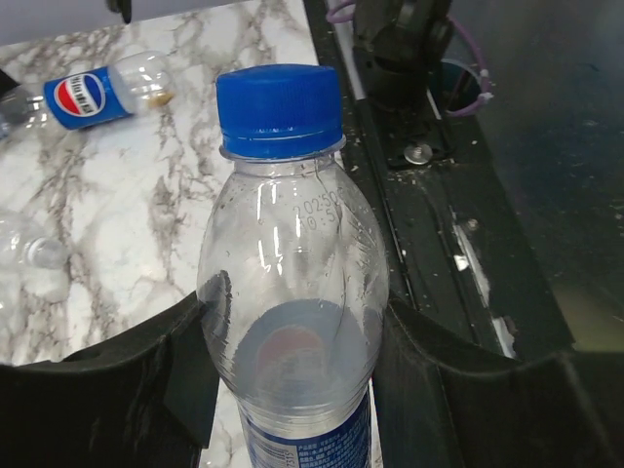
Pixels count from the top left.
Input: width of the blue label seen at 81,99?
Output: ~75mm.
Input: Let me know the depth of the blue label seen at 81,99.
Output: ~433mm.
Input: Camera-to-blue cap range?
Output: ~82mm.
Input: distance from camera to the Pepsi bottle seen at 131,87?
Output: ~456mm.
